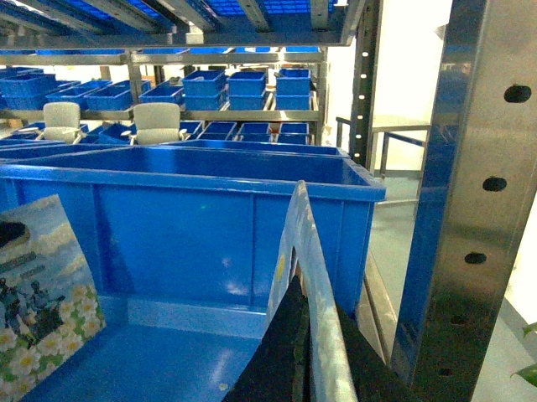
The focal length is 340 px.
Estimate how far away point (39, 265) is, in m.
0.300
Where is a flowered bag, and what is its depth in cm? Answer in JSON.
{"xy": [42, 311], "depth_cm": 30.1}
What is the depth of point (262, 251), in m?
0.373
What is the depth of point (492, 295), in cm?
22.3
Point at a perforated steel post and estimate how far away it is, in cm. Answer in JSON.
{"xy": [478, 210], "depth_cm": 20.1}
